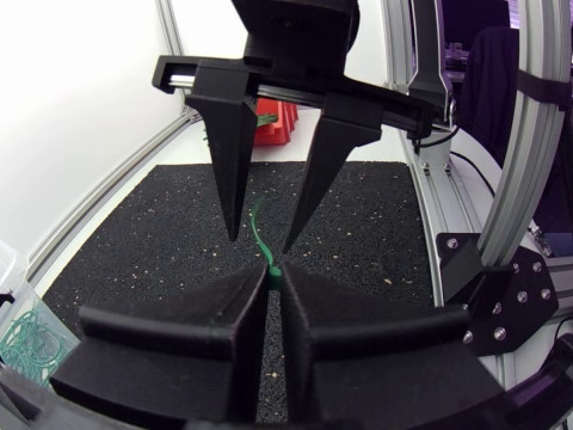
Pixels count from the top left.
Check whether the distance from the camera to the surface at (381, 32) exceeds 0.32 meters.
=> Yes.
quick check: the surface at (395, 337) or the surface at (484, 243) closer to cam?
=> surface at (395, 337)
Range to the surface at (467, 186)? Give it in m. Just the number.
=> 0.406
